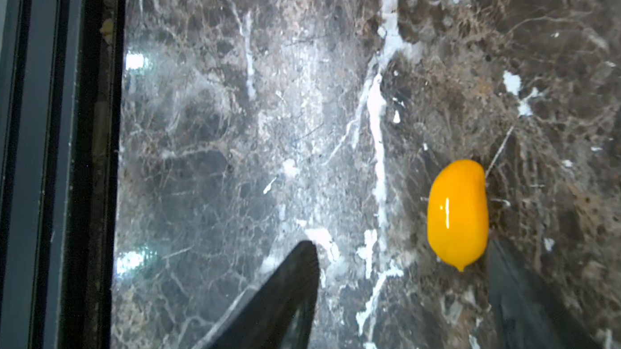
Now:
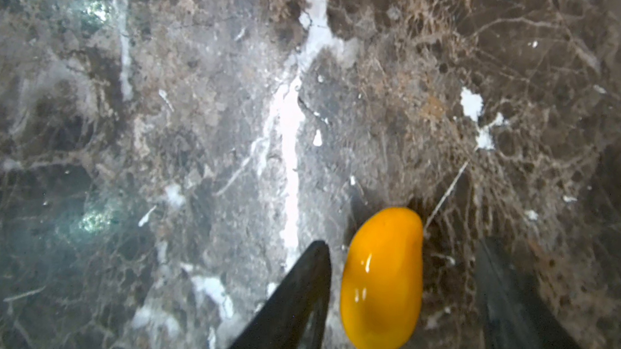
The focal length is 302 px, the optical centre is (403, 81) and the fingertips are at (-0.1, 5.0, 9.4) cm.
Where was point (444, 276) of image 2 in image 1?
[502, 216]
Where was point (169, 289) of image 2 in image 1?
[288, 241]
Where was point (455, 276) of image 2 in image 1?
[511, 215]
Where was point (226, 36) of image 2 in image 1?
[324, 48]
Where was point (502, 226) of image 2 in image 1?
[544, 174]
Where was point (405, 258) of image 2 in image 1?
[474, 191]
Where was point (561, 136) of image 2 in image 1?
[584, 101]
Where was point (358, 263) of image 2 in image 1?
[437, 208]
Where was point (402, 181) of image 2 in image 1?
[463, 144]
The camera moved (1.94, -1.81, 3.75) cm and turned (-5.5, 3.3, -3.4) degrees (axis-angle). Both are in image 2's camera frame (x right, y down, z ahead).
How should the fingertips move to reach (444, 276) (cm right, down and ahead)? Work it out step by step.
Match in image 1: (502, 216)
Lens distortion: small
Without the rotation = (502, 216) rotated by (5.5, -3.3, 3.4) degrees = (473, 185)
Disparity in y = 185 − 276 = -91 px
Pixels from centre = 185 − 81 = 104 px
Depth = (focal length × move down − pixels from centre × move ahead) ÷ disparity = (302 × (-1.81) − 104 × 3.75) ÷ (-91) = (-546.62 − 390) ÷ (-91) = -936.62 ÷ (-91) = 10.3 cm
Right of the camera ≈ 1.4 cm
Down from the camera ≈ 6.3 cm
Offset = (right, down, depth) − fingertips = (1.4, 6.3, 10.3) − (-0.1, 5.0, 9.4) = (1.5, 1.3, 0.9) cm
Between the fingers? maybe
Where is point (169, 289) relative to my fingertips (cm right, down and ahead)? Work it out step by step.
Match in image 1: (288, 241)
Lens distortion: small
Without the rotation = (288, 241) rotated by (5.5, -3.3, 3.4) degrees = (265, 202)
Disparity in x = 265 − 169 = 96 px
Pixels from centre = 265 − 403 = -138 px
Depth = (focal length × move right − pixels from centre × move ahead) ÷ disparity = (302 × 1.94 − (-138) × 3.75) ÷ 96 = (585.88 − (-517.5)) ÷ 96 = 1103.38 ÷ 96 = 11.5 cm
Right of the camera ≈ -9.0 cm
Down from the camera ≈ 7.5 cm
Offset = (right, down, depth) − fingertips = (-9.0, 7.5, 11.5) − (-0.1, 5.0, 9.4) = (-8.9, 2.5, 2.1) cm
Between the fingers? no
